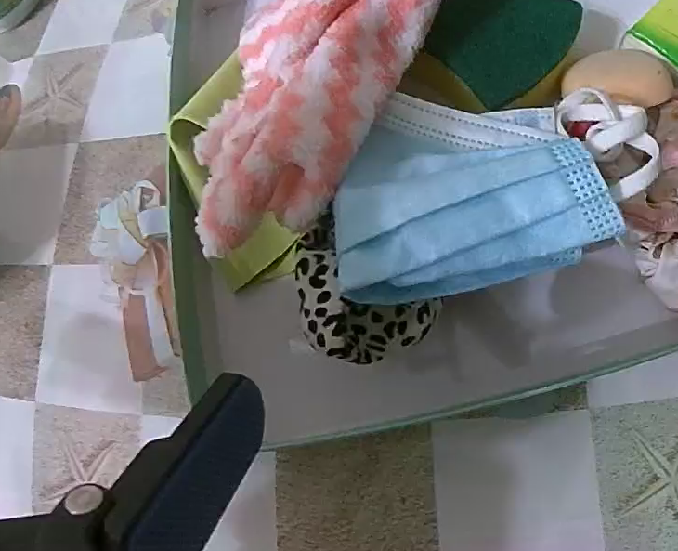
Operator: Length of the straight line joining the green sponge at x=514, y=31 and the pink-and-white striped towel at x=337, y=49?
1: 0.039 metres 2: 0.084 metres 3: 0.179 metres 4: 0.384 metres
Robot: 2: 0.084 metres
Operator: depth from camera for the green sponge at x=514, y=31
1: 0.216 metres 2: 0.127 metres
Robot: 1: 0.216 metres
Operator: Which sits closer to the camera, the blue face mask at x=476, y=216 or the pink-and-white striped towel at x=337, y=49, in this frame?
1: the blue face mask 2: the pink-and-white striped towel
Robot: 1: the blue face mask
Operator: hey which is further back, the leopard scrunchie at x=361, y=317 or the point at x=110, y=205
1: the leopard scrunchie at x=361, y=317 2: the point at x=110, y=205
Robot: 2: the point at x=110, y=205
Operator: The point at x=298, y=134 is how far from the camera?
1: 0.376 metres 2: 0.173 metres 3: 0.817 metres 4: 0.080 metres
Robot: 2: 0.173 metres
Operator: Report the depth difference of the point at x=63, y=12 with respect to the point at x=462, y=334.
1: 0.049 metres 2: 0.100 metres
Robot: 2: 0.100 metres
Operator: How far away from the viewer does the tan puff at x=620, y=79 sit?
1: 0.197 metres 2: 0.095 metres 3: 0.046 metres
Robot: 1: 0.197 metres
